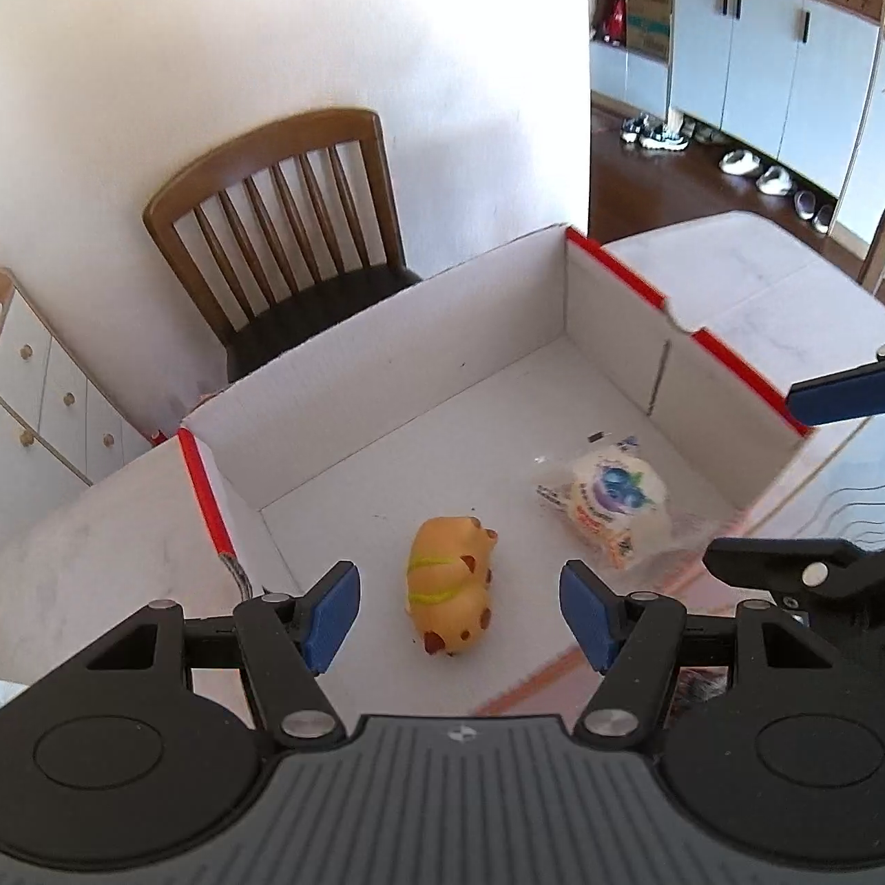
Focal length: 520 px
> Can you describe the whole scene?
An open white box with red edging sits on a pale tabletop, with an orange-tan animal-shaped toy and a clear-wrapped item inside it. A black gripper with blue pads is in the foreground, and part of another dark device shows at the right. Behind the table are a wooden chair against a white wall, a set of white drawers, and shoes on the floor beside white cabinets.
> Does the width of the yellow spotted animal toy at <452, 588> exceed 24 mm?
yes
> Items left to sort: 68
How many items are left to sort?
There are 68 items left to sort.
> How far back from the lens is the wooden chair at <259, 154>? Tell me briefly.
754 mm.
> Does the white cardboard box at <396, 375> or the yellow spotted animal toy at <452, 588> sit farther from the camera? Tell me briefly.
Farther: the white cardboard box
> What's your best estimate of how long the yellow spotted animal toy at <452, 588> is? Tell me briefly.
It measures roughly 75 mm.
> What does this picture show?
A black gripper with blue finger pads reaches over an open white box with red edges that holds an orange-tan animal-shaped toy and a wrapped item.
